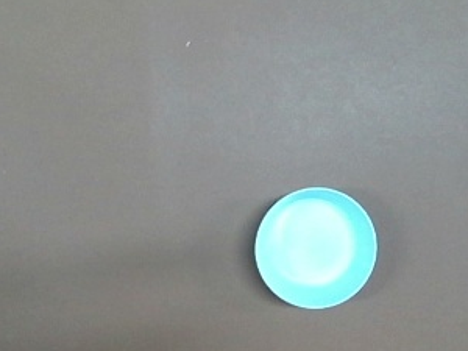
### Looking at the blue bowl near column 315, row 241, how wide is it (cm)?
Somewhere near 12.1 cm.

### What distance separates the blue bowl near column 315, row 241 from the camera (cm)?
The blue bowl near column 315, row 241 sits about 61.8 cm away.

